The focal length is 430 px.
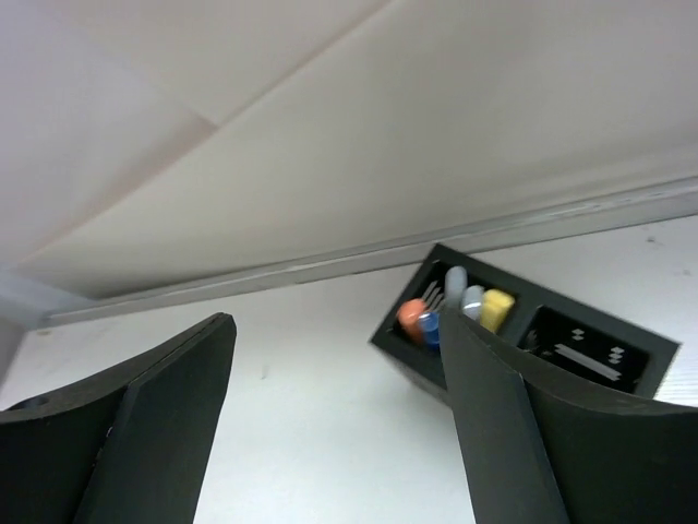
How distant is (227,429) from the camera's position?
0.514 meters

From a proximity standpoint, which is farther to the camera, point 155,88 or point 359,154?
point 359,154

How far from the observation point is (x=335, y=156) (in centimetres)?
43.4

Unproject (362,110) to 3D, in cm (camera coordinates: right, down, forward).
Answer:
(1.0, -13.6, 38.1)

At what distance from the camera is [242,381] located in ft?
1.778

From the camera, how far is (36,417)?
6.1 cm

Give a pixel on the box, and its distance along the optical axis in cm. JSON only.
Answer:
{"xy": [401, 354], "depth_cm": 33.9}

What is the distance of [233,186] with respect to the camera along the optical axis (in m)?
0.479

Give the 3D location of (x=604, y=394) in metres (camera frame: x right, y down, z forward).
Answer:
(0.045, 0.023, 0.076)

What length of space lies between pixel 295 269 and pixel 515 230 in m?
0.297

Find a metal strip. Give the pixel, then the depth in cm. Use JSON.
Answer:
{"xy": [327, 268], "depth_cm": 59.0}

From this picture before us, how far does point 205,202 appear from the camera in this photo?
20.06 inches

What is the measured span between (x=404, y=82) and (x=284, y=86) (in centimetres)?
9.9

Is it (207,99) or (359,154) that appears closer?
(207,99)

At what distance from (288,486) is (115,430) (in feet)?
1.413

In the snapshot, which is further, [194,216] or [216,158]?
[194,216]

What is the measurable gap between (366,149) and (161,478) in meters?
0.372

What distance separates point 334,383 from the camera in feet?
1.613

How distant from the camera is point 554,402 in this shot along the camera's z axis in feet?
0.228
